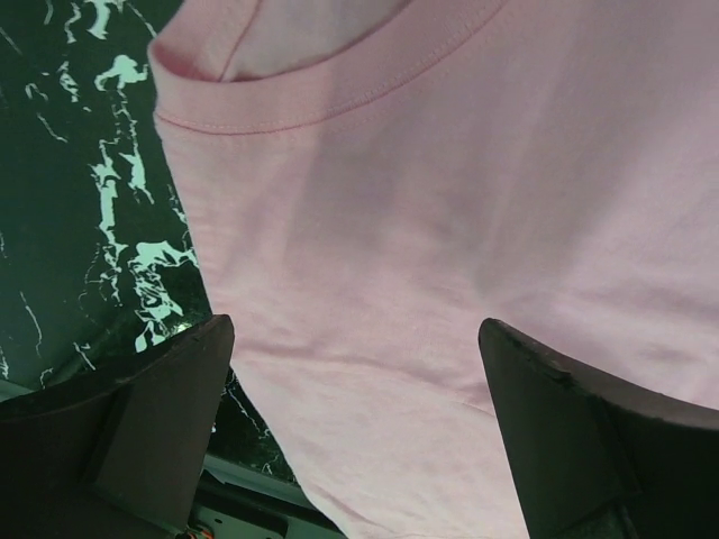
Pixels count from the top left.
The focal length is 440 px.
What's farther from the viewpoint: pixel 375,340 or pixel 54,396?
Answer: Pixel 375,340 lies farther out.
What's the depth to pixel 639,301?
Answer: 6.4 inches from the camera.
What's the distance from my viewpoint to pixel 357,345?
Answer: 8.1 inches from the camera.
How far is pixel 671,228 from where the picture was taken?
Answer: Around 5.7 inches.
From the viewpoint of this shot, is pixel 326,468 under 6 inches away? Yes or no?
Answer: No
